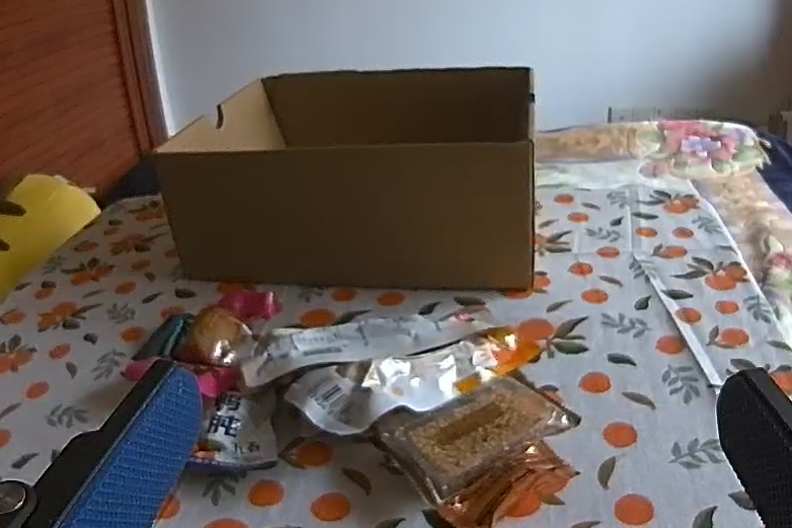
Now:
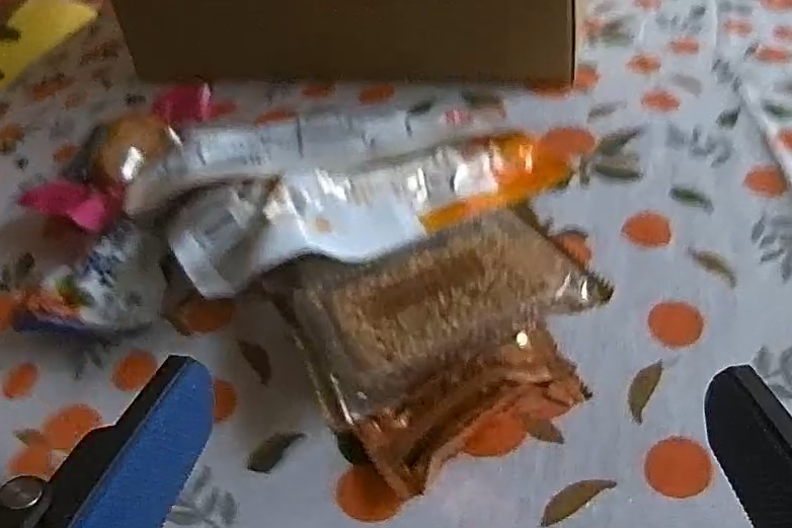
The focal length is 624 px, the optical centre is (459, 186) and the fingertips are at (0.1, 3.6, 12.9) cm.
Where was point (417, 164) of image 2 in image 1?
[448, 351]
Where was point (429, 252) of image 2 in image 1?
[466, 405]
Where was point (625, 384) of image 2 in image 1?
[595, 470]
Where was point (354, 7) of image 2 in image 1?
[375, 236]
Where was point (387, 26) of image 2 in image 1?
[398, 250]
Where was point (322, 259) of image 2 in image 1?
[405, 412]
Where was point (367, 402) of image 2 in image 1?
[447, 492]
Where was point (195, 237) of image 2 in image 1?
[316, 401]
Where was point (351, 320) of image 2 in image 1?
[427, 447]
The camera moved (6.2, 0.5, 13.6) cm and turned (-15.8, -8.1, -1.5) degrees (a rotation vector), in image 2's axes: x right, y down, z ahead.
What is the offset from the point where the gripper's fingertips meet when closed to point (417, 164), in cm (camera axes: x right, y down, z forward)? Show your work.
Match in image 1: (448, 351)
Lens distortion: small
Without the rotation = (448, 351) rotated by (15.8, 8.1, 1.5) degrees = (534, 176)
Shift in x = 534 − 417 = 117 px
Pixels from centre = 534 − 459 = 75 px
Depth = (focal length × move right − pixels from centre × move ahead) / shift = (624 × 6.2 − 75 × 13.6) / 117 = (3868.8 − 1020) / 117 = 2848.8 / 117 = 24.3 cm
Right of the camera = (x − centre x) × depth / focal length = (417 − 459) × 24.3 / 624 = -1.6 cm
Down from the camera = (y − centre y) × depth / focal length = (164 − 186) × 24.3 / 624 = -0.9 cm
Offset = (right, down, depth) − fingertips = (-1.6, -0.9, 24.3) − (0.1, 3.6, 12.9) = (-1.7, -4.5, 11.4) cm
Between the fingers? no
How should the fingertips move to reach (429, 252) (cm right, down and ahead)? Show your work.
Match in image 1: (466, 405)
Lens distortion: small
Without the rotation = (466, 405) rotated by (15.8, 8.1, 1.5) degrees = (549, 227)
Shift in x = 549 − 429 = 120 px
Pixels from centre = 549 − 459 = 90 px
Depth = (focal length × move right − pixels from centre × move ahead) / shift = (624 × 6.2 − 90 × 13.6) / 120 = (3868.8 − 1224) / 120 = 2644.8 / 120 = 22.0 cm
Right of the camera = (x − centre x) × depth / focal length = (429 − 459) × 22.0 / 624 = -1.1 cm
Down from the camera = (y − centre y) × depth / focal length = (252 − 186) × 22.0 / 624 = 2.3 cm
Offset = (right, down, depth) − fingertips = (-1.1, 2.3, 22.0) − (0.1, 3.6, 12.9) = (-1.2, -1.3, 9.1) cm
Between the fingers? no
